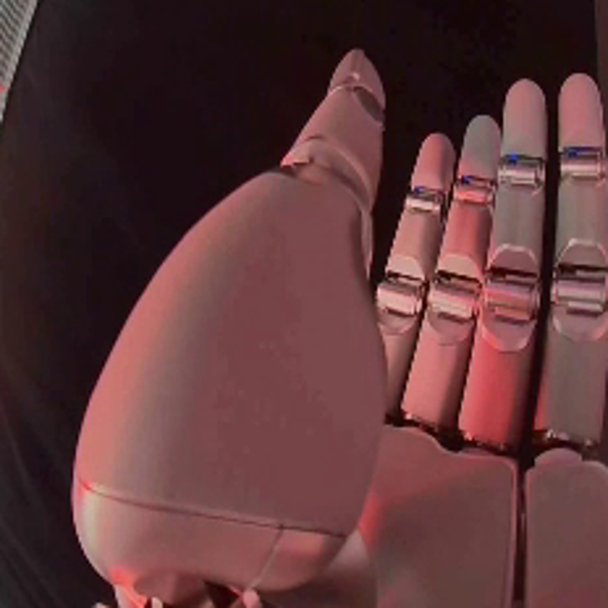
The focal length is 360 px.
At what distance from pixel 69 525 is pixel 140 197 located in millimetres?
721

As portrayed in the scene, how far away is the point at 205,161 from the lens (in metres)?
0.58

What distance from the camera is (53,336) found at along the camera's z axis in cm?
75.3

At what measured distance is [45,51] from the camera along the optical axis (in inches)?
29.37

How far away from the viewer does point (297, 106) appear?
521mm

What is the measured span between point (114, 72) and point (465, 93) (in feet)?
2.33

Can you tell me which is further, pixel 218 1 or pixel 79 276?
pixel 79 276

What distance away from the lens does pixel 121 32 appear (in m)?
0.64

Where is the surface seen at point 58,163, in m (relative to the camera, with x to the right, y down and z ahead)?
(-0.597, -0.240, 0.721)

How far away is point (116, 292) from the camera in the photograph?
672 mm

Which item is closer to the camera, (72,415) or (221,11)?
(221,11)

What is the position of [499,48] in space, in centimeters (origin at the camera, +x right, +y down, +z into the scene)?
(28.2, -28.5, 40.7)

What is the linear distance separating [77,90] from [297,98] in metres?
0.58

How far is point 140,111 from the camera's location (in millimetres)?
629

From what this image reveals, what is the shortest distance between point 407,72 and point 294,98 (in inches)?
7.07

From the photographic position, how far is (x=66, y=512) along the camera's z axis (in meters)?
0.79

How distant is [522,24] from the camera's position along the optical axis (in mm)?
389

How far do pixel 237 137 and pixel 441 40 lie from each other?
0.35m

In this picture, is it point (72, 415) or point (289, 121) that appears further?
point (72, 415)

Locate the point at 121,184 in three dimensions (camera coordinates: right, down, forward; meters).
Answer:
(-0.369, -0.177, 0.652)

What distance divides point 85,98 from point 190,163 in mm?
366
